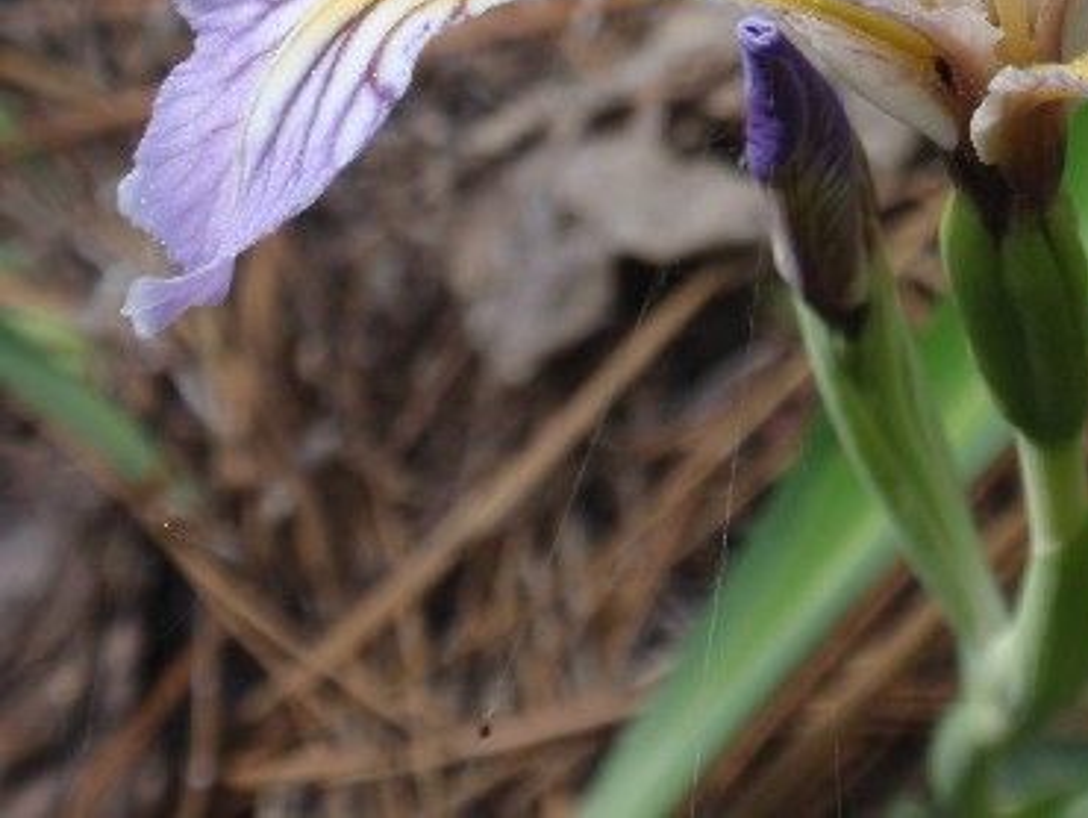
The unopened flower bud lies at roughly 7.5 inches from the camera.
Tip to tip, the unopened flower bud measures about 0.7 inches.
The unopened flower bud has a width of 0.2 inches.
